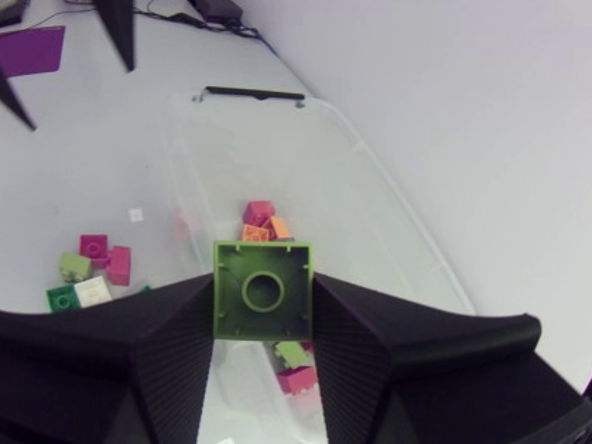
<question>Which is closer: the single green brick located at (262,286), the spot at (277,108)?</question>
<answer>The single green brick located at (262,286).</answer>
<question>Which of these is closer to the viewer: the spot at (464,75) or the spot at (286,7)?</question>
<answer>The spot at (464,75).</answer>
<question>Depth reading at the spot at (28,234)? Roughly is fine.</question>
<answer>Approximately 27 centimeters.</answer>
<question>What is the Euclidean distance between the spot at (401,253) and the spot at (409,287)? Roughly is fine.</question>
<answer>Approximately 3 centimeters.</answer>
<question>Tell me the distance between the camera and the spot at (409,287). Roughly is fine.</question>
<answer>Approximately 28 centimeters.</answer>
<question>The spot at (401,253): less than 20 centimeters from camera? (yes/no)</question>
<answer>No.</answer>
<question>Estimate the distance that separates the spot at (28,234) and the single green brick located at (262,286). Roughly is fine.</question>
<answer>Approximately 34 centimeters.</answer>
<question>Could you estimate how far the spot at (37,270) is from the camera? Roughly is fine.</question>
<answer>Approximately 26 centimeters.</answer>
